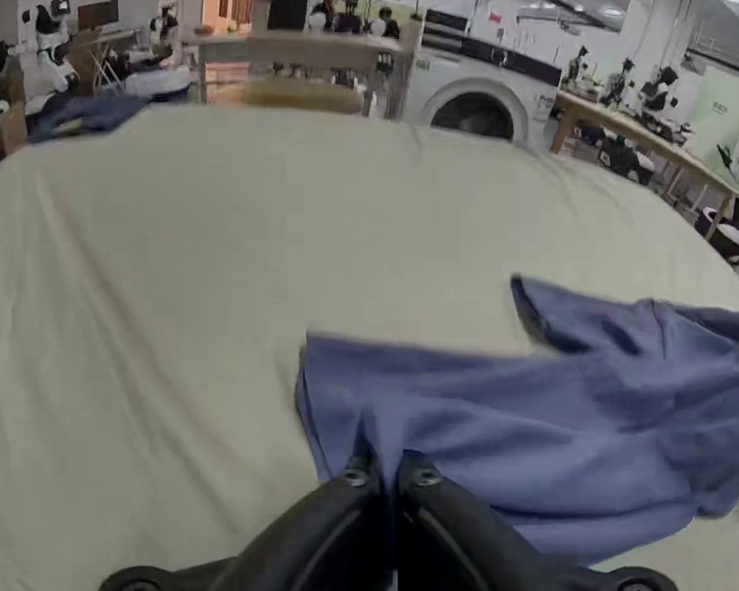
**Question:** Depth to point (444,220), please.
A) 94.2 centimeters
B) 193.1 centimeters
C) 45.9 centimeters
D) 22.4 centimeters
**Answer:** C

**Question:** Depth check: is point (543,295) in front of point (259,349) from the camera's point of view?
A) No
B) Yes
**Answer:** A

**Question:** What's the camera depth reading for point (283,136)?
A) 61.8 centimeters
B) 145.8 centimeters
C) 40.2 centimeters
D) 94.9 centimeters
**Answer:** A

**Question:** How far into the scene is point (162,489), counting from the camera?
A) 71.0 centimeters
B) 17.4 centimeters
C) 35.1 centimeters
**Answer:** B

**Question:** what is distance of point (641,344) to the camera
A) 69.6 centimeters
B) 45.8 centimeters
C) 30.2 centimeters
D) 105.7 centimeters
**Answer:** C

**Question:** Estimate the distance that separates point (641,344) and point (283,136).
A) 32.2 centimeters
B) 67.0 centimeters
**Answer:** B

